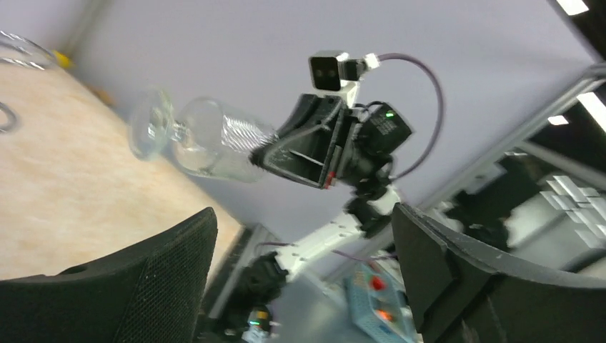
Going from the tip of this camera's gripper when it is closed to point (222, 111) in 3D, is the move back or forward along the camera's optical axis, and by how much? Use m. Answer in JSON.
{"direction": "forward", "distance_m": 0.101}

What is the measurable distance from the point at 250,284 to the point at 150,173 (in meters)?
0.392

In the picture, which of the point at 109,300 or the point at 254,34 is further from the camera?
the point at 254,34

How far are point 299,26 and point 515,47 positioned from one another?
1.720 feet

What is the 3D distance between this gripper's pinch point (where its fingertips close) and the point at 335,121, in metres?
0.201

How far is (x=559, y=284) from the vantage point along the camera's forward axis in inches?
2.07

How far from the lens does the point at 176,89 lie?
868 mm

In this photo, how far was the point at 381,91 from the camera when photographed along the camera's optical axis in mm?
797

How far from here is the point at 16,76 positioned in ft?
2.238

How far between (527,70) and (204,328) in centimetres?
92.5

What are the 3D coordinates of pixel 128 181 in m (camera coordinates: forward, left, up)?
(0.705, 0.413, -0.024)

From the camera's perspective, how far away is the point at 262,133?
0.939 feet

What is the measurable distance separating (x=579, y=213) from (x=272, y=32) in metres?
4.796

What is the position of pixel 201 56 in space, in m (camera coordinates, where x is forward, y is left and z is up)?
(0.830, 0.289, 0.312)

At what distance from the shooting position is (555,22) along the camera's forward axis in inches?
27.56

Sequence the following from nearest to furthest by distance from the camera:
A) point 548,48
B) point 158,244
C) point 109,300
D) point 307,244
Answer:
1. point 109,300
2. point 158,244
3. point 307,244
4. point 548,48

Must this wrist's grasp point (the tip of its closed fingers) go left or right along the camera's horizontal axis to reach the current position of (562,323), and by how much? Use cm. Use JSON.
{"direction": "right", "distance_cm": 4.5}

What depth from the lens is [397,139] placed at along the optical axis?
0.397 metres

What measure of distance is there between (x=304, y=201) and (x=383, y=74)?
0.426 m

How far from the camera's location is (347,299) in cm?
104.9

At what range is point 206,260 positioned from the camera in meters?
0.129

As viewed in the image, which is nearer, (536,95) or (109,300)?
(109,300)

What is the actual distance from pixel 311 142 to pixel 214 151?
111 mm

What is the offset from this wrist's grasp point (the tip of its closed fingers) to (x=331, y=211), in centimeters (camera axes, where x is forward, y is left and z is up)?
(79.4, -7.0, -10.1)

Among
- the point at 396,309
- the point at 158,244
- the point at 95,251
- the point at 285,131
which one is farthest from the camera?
the point at 396,309

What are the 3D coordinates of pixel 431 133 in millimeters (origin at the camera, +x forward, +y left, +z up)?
(822, -329, 100)

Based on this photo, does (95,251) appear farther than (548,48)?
No
